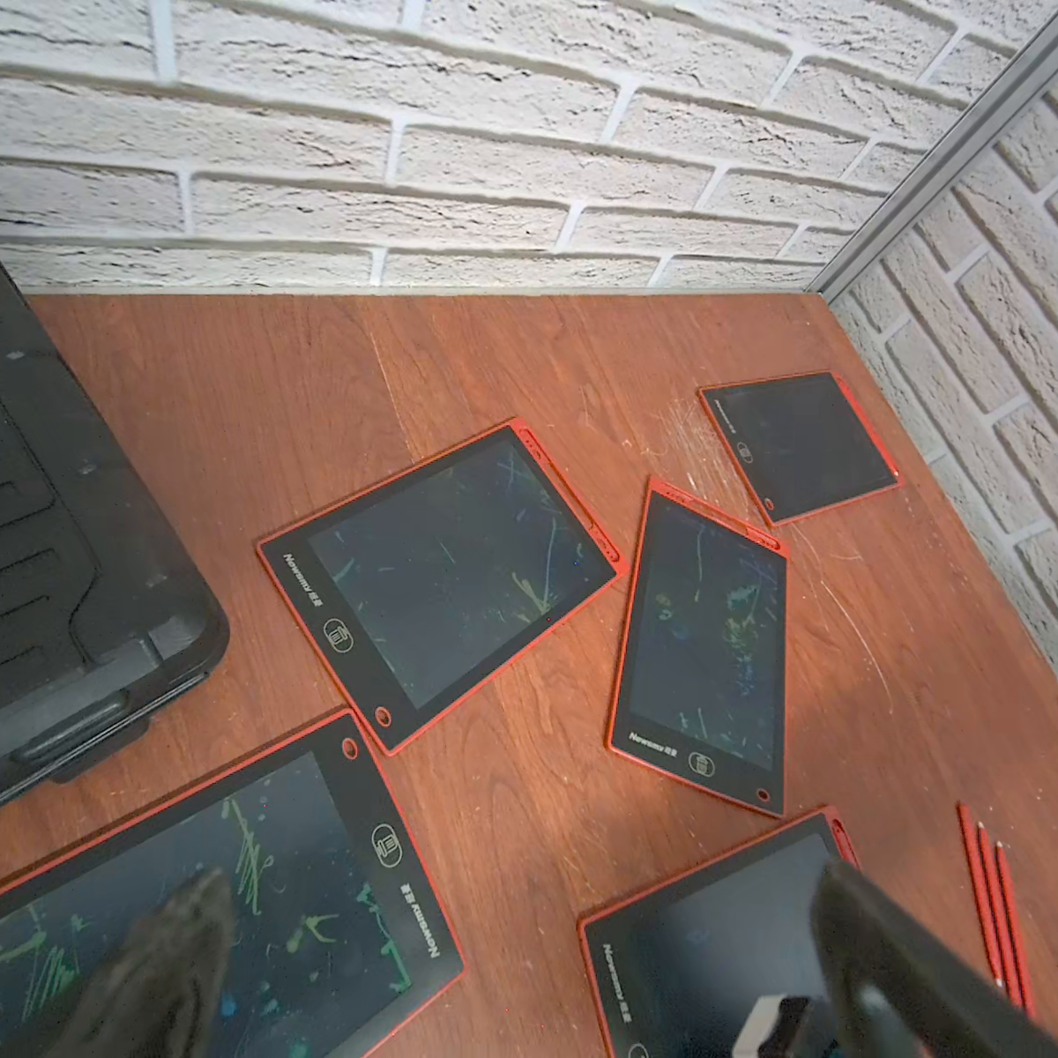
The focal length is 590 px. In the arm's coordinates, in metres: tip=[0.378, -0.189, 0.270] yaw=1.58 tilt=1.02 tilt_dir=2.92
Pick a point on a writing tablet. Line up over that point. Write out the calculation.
Writing tablet: pixel (443, 567)
Spot straight below the gripper: (354, 889)
Offset right in the image ≈ 0.034 m
Offset up in the image ≈ 0.178 m
Image right, in the arm's axes = (cos(yaw), sin(yaw)) = (cos(1.58), sin(1.58)) = (-0.009, 1.000)
Image up, in the arm's axes = (-sin(yaw), cos(yaw)) = (-1.000, -0.009)
Move = offset right × image right + offset up × image up = 0.034 × (-0.009, 1.000) + 0.178 × (-1.000, -0.009) = (-0.178, 0.032) m
Target = tip + move = (0.378, -0.189) + (-0.178, 0.032) = (0.200, -0.157) m
Length of the move = √((-0.178)² + 0.032²) = 0.181 m
Lined up to begin with (within 0.02 m)? 0.181 ≥ 0.02, so no
